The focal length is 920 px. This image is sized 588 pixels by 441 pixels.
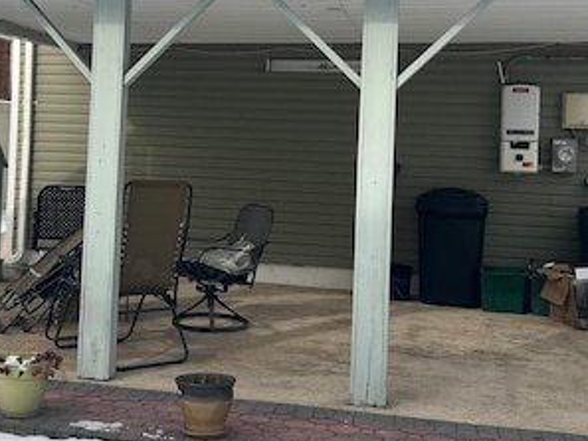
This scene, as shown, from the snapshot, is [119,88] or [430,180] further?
[430,180]

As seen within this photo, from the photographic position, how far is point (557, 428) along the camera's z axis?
476cm

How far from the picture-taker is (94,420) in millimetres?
4391

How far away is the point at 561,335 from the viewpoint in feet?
23.5

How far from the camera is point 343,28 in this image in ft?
24.5

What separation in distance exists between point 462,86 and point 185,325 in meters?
3.50

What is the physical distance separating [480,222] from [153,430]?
178 inches

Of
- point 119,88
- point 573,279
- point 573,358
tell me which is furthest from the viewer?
point 573,279

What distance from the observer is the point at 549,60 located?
825 cm

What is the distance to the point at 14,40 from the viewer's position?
870 cm

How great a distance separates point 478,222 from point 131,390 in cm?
410

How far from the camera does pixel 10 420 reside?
170 inches

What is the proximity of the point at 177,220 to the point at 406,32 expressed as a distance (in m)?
3.11

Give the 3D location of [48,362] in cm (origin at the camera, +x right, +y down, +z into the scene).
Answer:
(-118, 69, 439)

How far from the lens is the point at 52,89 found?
9.18 metres

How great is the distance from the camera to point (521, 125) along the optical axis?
8.16 metres

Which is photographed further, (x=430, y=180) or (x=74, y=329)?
(x=430, y=180)

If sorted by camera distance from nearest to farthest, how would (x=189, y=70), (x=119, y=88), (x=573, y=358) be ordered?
(x=119, y=88) < (x=573, y=358) < (x=189, y=70)

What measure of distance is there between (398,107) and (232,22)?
6.81 feet

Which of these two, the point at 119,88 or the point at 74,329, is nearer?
the point at 119,88

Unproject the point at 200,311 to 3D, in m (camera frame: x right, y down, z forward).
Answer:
(-0.74, 0.72, 7.35)

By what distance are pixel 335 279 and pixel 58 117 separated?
3244 mm

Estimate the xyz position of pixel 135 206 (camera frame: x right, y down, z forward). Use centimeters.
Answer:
(-96, -8, 552)
